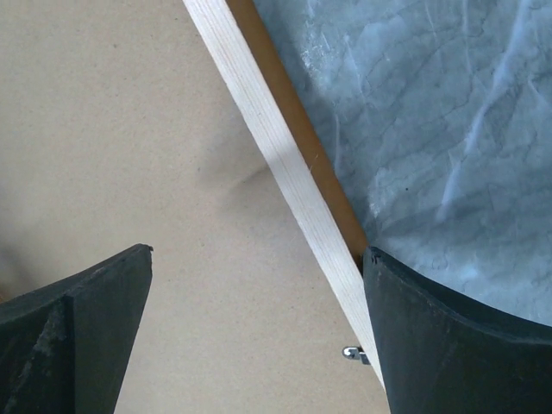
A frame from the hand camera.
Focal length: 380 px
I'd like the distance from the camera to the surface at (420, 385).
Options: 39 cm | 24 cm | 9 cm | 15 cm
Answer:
9 cm
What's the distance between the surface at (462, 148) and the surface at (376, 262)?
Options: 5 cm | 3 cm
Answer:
5 cm
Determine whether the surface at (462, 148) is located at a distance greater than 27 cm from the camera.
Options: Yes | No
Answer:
No
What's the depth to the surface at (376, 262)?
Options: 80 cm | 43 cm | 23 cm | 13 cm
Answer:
13 cm
